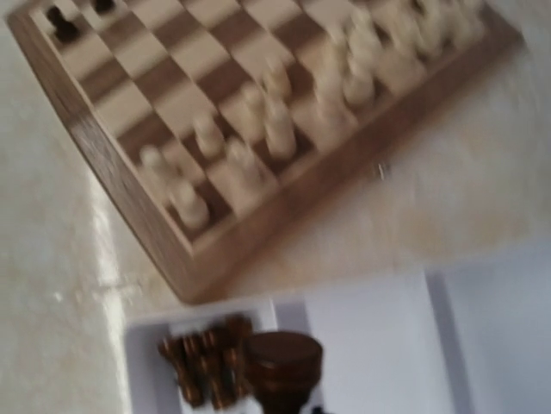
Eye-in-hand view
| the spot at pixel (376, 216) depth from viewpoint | 26.6cm |
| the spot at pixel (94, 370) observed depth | 24.7cm |
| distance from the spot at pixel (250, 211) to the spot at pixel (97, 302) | 11.3cm |
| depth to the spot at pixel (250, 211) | 24.6cm |
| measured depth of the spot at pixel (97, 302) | 26.0cm |
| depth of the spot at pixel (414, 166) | 27.4cm |
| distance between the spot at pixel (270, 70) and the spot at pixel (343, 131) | 5.7cm |
